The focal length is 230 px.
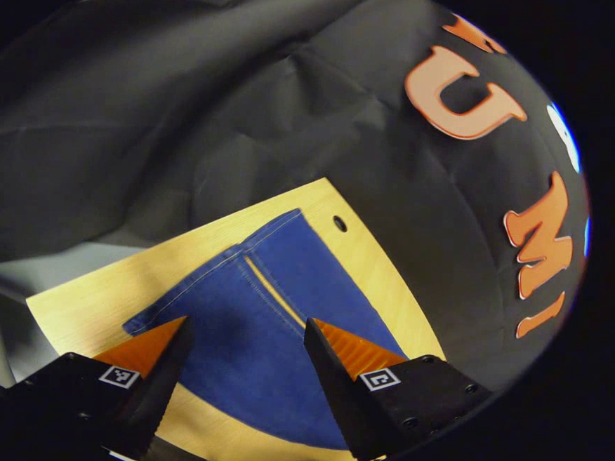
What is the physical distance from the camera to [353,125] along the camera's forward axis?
0.58m

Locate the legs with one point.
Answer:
(251,349)

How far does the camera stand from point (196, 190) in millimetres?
738

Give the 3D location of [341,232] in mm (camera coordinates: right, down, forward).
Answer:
(93, 6, 607)

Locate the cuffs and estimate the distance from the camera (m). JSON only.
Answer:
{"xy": [262, 240], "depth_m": 0.373}

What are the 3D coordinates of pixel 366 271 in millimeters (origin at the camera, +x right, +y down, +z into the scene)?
(166, 127, 600)

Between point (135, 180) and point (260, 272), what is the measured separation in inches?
23.23

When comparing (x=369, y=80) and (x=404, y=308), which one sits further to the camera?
(x=404, y=308)

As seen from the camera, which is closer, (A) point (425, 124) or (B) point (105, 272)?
(B) point (105, 272)

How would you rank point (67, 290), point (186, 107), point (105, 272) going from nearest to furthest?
point (67, 290) → point (105, 272) → point (186, 107)

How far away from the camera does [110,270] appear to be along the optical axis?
0.564ft

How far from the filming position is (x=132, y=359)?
6.5 cm

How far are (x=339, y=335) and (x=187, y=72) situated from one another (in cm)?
60.4

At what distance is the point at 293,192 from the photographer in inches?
21.34

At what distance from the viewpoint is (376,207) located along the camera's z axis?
2.252ft

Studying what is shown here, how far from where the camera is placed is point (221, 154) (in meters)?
0.67

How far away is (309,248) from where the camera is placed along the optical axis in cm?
45.6

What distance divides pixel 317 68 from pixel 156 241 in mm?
1008

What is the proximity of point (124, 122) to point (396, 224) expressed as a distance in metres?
0.82
